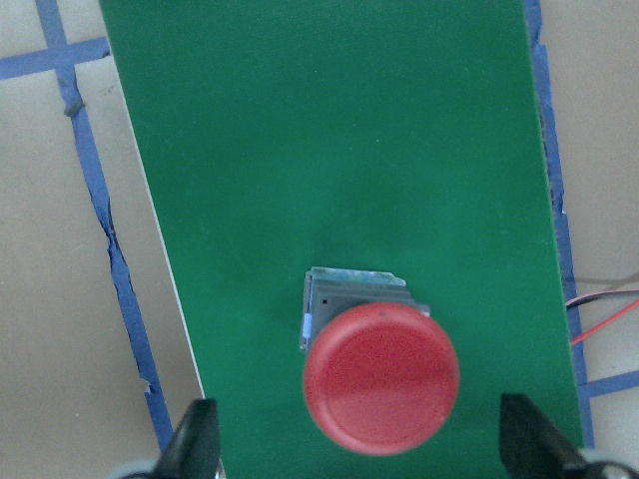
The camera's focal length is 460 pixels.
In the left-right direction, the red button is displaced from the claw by 0.5cm right.
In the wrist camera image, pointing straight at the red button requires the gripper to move up.
